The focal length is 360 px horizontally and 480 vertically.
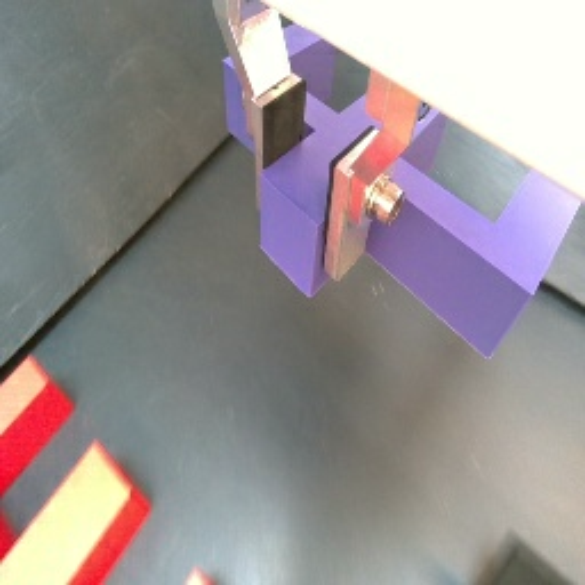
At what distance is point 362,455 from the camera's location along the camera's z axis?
20.7cm

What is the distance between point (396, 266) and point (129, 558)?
17.6 centimetres

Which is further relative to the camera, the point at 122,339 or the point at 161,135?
the point at 161,135

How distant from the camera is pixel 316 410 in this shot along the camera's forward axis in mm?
219

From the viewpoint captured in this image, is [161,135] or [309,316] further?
[161,135]

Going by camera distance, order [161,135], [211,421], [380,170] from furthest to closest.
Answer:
[161,135]
[211,421]
[380,170]

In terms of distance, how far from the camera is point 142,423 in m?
0.217

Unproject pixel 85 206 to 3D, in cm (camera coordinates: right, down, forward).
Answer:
(-14.3, -4.7, 25.3)

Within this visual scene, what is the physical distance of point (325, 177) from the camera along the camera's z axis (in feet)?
0.471

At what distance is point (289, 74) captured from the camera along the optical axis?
13.9 centimetres

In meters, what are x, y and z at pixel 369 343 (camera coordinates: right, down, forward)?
(0.056, 0.024, 0.238)

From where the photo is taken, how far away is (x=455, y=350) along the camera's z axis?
235 mm

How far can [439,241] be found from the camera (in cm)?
13.6

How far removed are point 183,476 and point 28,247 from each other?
0.154 metres

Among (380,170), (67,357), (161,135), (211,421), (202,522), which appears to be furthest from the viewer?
(161,135)

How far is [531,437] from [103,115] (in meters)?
0.326

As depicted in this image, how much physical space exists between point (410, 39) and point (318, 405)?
17.5 cm

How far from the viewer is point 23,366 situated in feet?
0.662

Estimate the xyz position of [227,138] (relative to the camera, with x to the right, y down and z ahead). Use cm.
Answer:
(-5.4, -11.0, 33.3)

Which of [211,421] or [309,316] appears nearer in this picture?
[211,421]

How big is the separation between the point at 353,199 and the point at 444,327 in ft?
0.512

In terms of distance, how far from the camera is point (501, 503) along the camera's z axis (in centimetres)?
19.4

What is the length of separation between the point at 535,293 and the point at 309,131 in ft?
0.651
